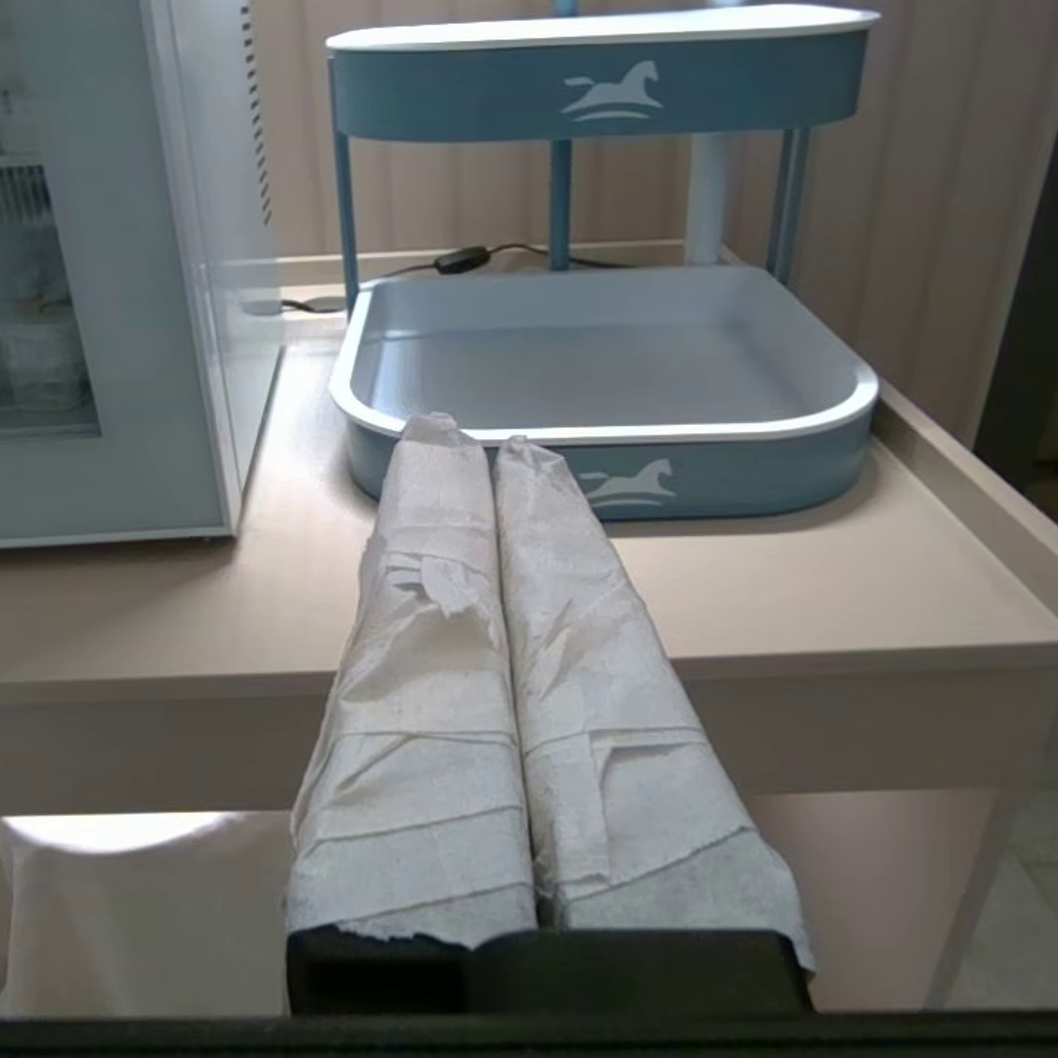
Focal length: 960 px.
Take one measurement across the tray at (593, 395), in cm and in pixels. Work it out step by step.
Actual span ~ 32.9 cm
Endpoints: (337, 404), (878, 385)
Apparent span = sqrt((878 - 337)**2 + (404 - 385)**2) = 541 px
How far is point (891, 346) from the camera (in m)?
1.093
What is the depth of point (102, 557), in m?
0.556
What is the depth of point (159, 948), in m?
0.718
